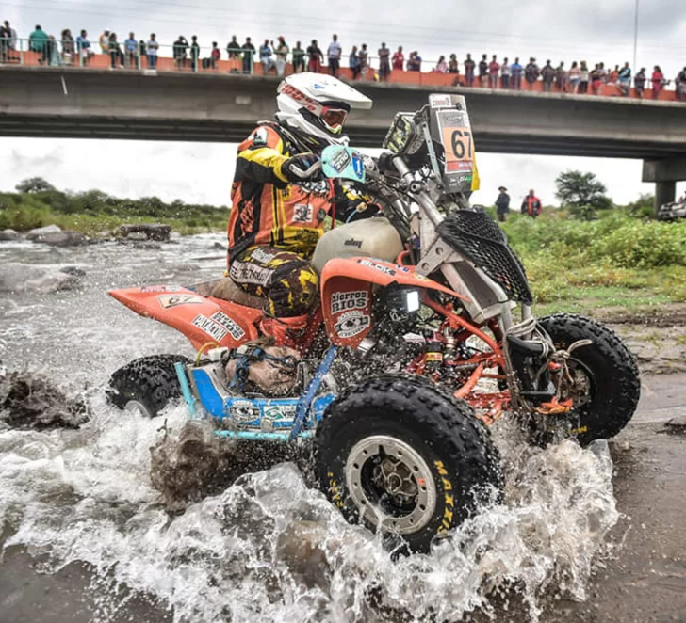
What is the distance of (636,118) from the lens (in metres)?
29.0

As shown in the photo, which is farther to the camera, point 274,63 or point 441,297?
point 274,63

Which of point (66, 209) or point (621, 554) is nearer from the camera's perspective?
point (621, 554)

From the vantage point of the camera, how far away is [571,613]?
8.73ft

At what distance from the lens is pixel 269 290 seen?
12.8 feet

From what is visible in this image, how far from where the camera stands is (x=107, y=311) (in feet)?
34.4

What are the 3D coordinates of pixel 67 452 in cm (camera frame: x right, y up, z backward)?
(-182, -93, -463)

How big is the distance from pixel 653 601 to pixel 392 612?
1.01m

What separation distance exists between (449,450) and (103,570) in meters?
1.64

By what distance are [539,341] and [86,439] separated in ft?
10.7

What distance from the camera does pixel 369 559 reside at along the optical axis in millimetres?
2885

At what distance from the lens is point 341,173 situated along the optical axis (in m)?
3.19

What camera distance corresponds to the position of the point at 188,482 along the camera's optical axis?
383 centimetres

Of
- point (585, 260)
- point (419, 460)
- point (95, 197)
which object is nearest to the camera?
point (419, 460)

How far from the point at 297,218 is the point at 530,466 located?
193 cm

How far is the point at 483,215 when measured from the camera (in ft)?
11.3

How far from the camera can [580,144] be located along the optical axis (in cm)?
3155

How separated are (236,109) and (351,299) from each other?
2337cm

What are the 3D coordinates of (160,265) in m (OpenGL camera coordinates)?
(-4.19, 1.05, -16.09)

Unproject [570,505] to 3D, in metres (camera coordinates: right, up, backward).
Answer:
(1.07, -0.92, -3.31)

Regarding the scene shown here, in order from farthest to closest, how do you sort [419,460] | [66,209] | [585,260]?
[66,209], [585,260], [419,460]

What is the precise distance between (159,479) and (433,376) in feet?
5.27
